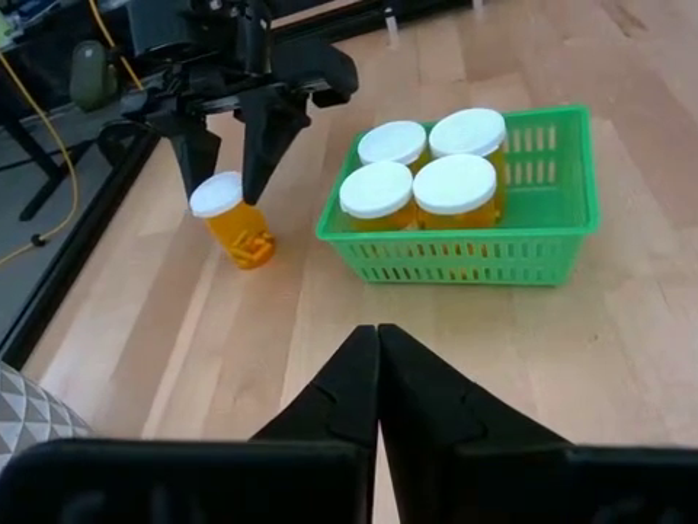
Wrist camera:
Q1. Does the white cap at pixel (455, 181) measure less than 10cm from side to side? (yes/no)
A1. yes

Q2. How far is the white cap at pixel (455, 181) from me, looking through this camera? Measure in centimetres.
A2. 26cm

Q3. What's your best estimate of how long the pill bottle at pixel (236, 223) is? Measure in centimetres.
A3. 7cm

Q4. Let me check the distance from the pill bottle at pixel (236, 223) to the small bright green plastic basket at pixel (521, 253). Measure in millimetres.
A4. 197mm

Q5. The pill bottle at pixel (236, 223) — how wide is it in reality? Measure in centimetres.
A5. 4cm

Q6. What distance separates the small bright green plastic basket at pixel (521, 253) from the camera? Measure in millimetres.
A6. 252mm

